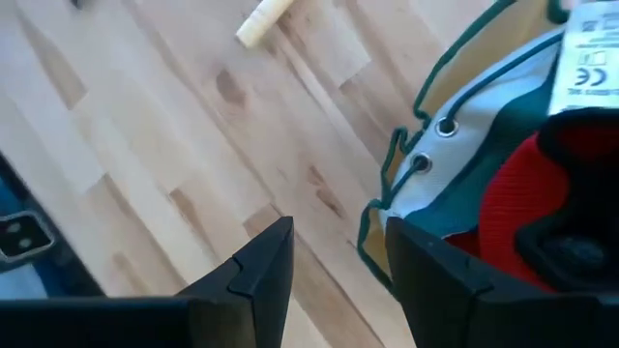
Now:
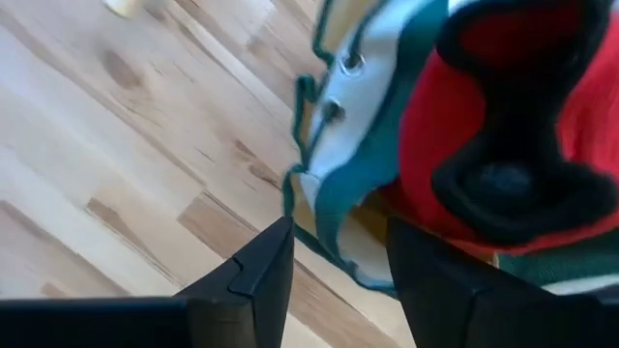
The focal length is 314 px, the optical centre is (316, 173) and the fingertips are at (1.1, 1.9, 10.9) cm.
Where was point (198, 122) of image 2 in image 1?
[282, 143]
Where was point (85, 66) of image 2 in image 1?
[202, 80]
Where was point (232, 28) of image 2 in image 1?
[331, 70]
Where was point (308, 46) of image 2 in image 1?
[393, 96]
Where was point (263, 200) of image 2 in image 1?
[322, 223]
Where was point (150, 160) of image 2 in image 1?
[232, 168]
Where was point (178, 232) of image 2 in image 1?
[240, 235]
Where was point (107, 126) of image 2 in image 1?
[206, 131]
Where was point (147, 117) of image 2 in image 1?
[240, 130]
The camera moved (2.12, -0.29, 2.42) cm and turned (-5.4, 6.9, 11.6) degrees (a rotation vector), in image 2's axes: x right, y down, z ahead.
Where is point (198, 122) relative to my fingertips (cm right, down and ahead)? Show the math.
Same point in image 1: (282, 143)
Lens distortion: small
Without the rotation = (282, 143) rotated by (5.4, -6.9, -11.6) degrees = (234, 124)
Disparity in x = 234 - 198 = 36 px
Pixels from centre = 234 - 316 = -82 px
Depth = (focal length · move right - pixels from centre · move ahead) / disparity = (314 · 2.12 - (-82) · 2.42) / 36 = (665.68 - (-198.44)) / 36 = 864.12 / 36 = 24.0 cm
Right of the camera = (x - centre x) · depth / focal length = (198 - 316) · 24.0 / 314 = -9.0 cm
Down from the camera = (y - centre y) · depth / focal length = (122 - 173) · 24.0 / 314 = -3.9 cm
From the fingertips = (right, down, depth) - fingertips = (-9.0, -3.9, 24.0) - (1.1, 1.9, 10.9) = (-10.1, -5.8, 13.1) cm
Would the fingertips close on that exact spot? no
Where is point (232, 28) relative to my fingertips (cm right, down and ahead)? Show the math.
Same point in image 1: (331, 70)
Lens distortion: small
Without the rotation = (331, 70) rotated by (5.4, -6.9, -11.6) degrees = (268, 38)
Disparity in x = 268 - 232 = 36 px
Pixels from centre = 268 - 316 = -48 px
Depth = (focal length · move right - pixels from centre · move ahead) / disparity = (314 · 2.12 - (-48) · 2.42) / 36 = (665.68 - (-116.16)) / 36 = 781.84 / 36 = 21.7 cm
Right of the camera = (x - centre x) · depth / focal length = (232 - 316) · 21.7 / 314 = -5.8 cm
Down from the camera = (y - centre y) · depth / focal length = (28 - 173) · 21.7 / 314 = -10.0 cm
From the fingertips = (right, down, depth) - fingertips = (-5.8, -10.0, 21.7) - (1.1, 1.9, 10.9) = (-6.9, -11.9, 10.8) cm
Would the fingertips close on that exact spot? no
